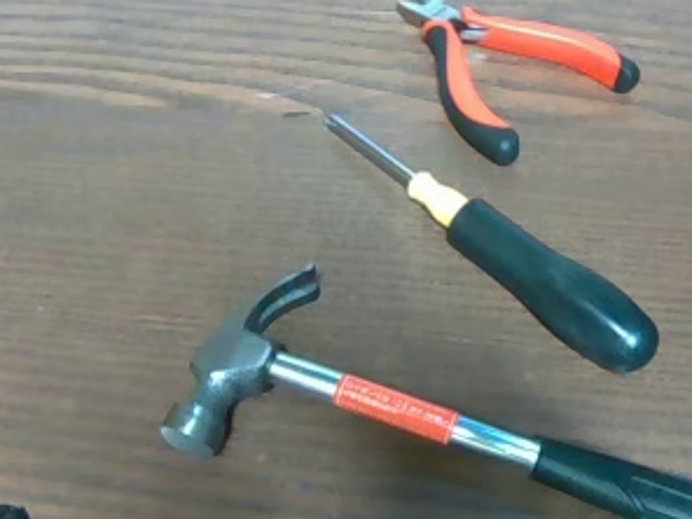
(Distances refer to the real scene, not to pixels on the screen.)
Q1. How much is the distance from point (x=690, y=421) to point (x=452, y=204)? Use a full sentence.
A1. Point (x=690, y=421) and point (x=452, y=204) are 103mm apart.

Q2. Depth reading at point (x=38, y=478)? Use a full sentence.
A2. The camera's distance to point (x=38, y=478) comes out to 214mm.

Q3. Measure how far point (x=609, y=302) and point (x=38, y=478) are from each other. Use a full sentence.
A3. The straight-line distance between point (x=609, y=302) and point (x=38, y=478) is 170mm.

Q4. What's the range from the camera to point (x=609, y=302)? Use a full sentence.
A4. The depth at point (x=609, y=302) is 222mm.

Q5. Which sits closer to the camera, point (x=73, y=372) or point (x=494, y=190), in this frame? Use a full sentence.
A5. Measured from the camera, the closer of point (x=73, y=372) and point (x=494, y=190) is point (x=73, y=372).

